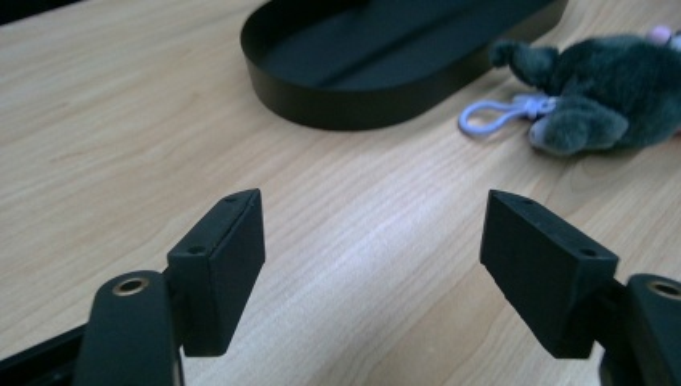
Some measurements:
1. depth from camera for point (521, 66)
It's roughly 8.1 in from the lens.
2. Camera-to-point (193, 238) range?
Estimated at 2.8 in.
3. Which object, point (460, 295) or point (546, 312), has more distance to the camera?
point (460, 295)
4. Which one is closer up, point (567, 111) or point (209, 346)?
Point (209, 346) is nearer the lens.
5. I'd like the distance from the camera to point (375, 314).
5.7 in.
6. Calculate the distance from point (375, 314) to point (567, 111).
Best guess: 5.1 in.
